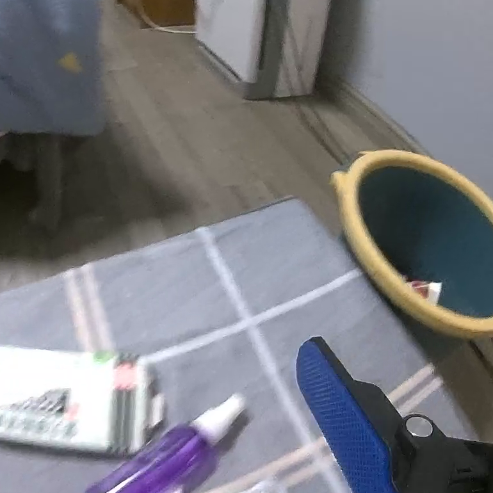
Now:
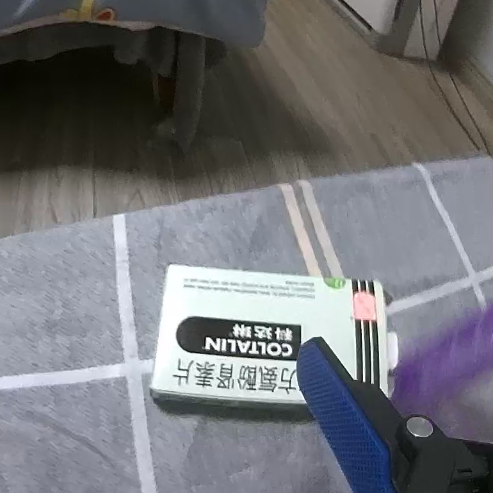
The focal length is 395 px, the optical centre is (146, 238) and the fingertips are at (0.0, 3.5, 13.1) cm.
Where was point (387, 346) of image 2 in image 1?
[147, 408]
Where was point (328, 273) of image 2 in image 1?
[98, 341]
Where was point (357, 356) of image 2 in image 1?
[117, 420]
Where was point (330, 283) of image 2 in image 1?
[98, 357]
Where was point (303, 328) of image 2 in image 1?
[73, 391]
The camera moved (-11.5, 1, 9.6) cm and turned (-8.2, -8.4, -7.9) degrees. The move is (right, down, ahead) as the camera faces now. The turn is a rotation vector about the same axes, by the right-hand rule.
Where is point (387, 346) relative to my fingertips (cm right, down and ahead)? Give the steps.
Same point in image 1: (147, 408)
Lens distortion: too large to triangulate
Depth ~ 18.1 cm
Right of the camera ~ 13.1 cm
Down from the camera ~ 5.9 cm
Offset = (right, down, depth) - fingertips = (13.1, 5.9, 18.1) - (0.0, 3.5, 13.1) = (13.1, 2.4, 5.0) cm
Is that point where the fingertips would close? no
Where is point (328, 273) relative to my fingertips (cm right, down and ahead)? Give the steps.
Same point in image 1: (98, 341)
Lens distortion: too large to triangulate
Depth ~ 22.7 cm
Right of the camera ~ 11.3 cm
Down from the camera ~ 2.2 cm
Offset = (right, down, depth) - fingertips = (11.3, 2.2, 22.7) - (0.0, 3.5, 13.1) = (11.3, -1.3, 9.6) cm
Is that point where the fingertips would close? no
